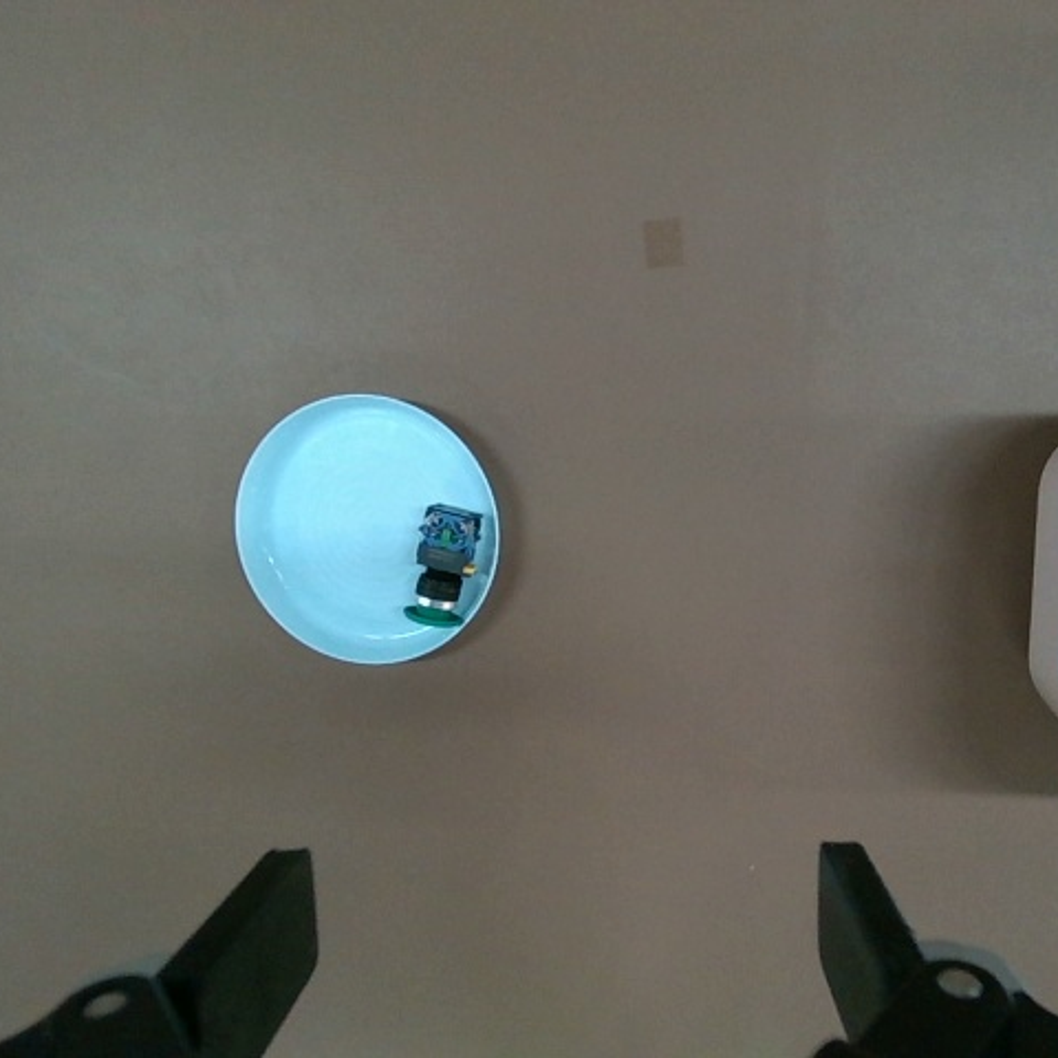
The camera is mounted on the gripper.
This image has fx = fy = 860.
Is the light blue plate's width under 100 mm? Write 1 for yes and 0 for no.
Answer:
0
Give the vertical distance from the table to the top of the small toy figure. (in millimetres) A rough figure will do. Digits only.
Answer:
33
